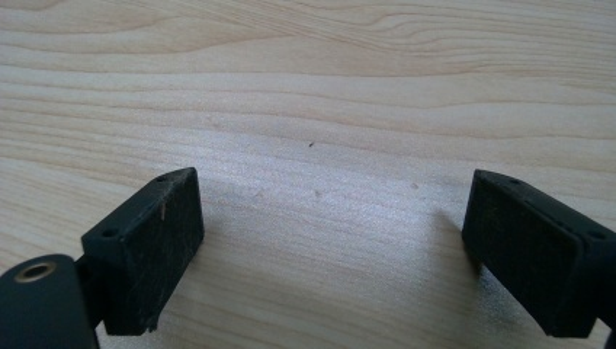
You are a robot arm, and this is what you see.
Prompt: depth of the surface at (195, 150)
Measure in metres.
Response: 0.11 metres.

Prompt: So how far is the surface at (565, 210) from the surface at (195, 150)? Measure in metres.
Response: 0.11 metres.

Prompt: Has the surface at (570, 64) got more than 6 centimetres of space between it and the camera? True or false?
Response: True.

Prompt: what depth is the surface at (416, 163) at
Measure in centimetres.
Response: 11 centimetres.

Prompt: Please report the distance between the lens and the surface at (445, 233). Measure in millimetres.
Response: 100 millimetres.

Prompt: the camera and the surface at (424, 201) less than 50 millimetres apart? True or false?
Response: False.

